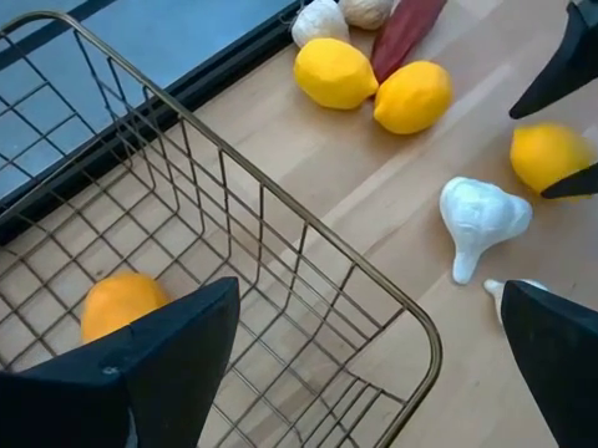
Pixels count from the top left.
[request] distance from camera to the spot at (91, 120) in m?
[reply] 0.338m.
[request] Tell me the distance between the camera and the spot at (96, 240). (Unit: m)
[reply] 0.309m.
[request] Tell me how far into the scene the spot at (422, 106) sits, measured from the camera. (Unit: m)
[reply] 0.301m.
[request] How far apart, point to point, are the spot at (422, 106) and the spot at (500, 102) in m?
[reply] 0.094m.
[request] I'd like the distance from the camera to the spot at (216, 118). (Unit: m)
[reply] 0.343m.
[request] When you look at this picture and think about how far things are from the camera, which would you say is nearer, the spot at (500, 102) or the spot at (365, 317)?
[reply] The spot at (365, 317).
